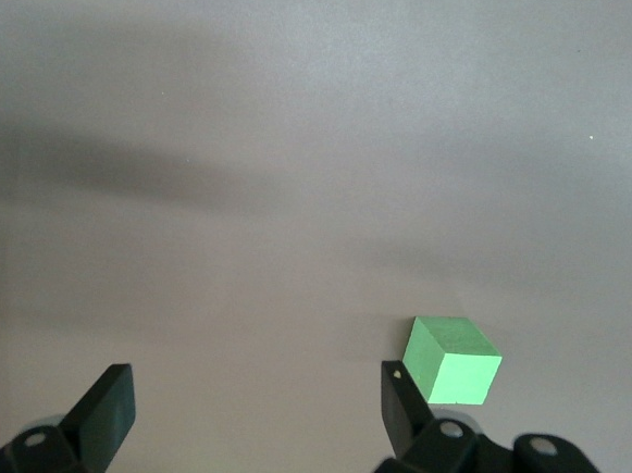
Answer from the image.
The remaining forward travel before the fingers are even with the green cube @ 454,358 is 0.205 metres.
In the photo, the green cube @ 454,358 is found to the right of the gripper.
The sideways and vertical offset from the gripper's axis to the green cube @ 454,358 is 0.165 metres to the right and 0.096 metres down.
